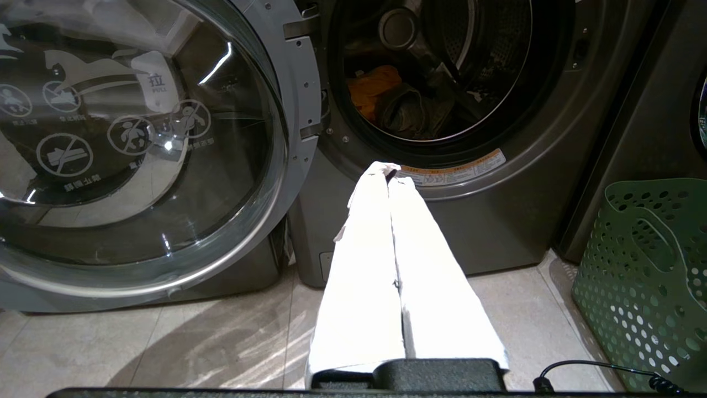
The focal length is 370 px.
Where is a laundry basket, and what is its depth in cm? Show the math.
Location: (639, 289)
Endpoints: (639, 181), (639, 368)
Size in the image = 368 - 181 = 187 px
True size ~ 37.3 cm
Distance = focal length * true size / size in the image = 370 * 37.3 / 187 = 73.8 cm
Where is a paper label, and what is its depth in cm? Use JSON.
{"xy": [428, 177], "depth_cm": 77.2}
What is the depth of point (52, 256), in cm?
47.0
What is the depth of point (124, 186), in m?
0.496
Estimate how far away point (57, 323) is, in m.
0.912
